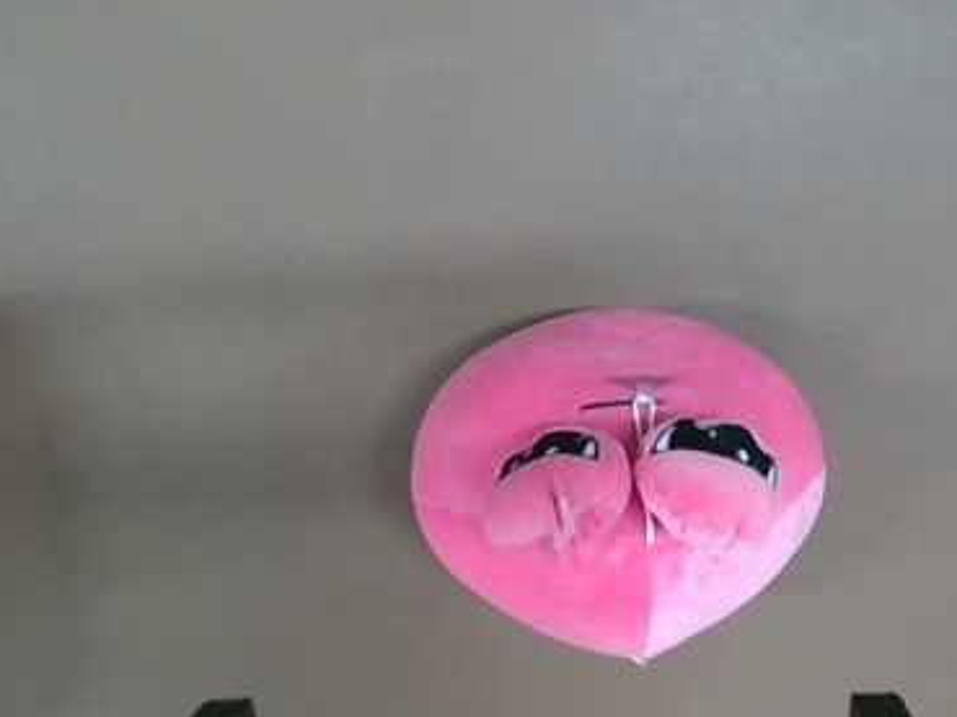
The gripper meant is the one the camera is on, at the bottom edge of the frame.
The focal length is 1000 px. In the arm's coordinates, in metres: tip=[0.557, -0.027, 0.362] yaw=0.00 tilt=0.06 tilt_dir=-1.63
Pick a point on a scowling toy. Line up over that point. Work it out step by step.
Scowling toy: at (622, 482)
Going straight down, the gripper lands at: (591, 385)
Gap right in the image ~ 0.011 m
Gap up in the image ~ -0.024 m
Image right, in the arm's axes = (cos(yaw), sin(yaw)) = (cos(0.00), sin(0.00)) = (1.000, 0.000)
Image up, in the arm's axes = (-sin(yaw), cos(yaw)) = (0.000, 1.000)
Move = gap right * image right + gap up * image up = 0.011 * (1.000, 0.000) + (-0.024) * (0.000, 1.000) = (0.011, -0.024) m
New position = tip + move = (0.557, -0.027) + (0.011, -0.024) = (0.568, -0.051) m
Length of the move = sqrt(0.011**2 + (-0.024)**2) = 0.026 m
Lined up to begin with (within 0.02 m)? 0.026 >= 0.02, so no
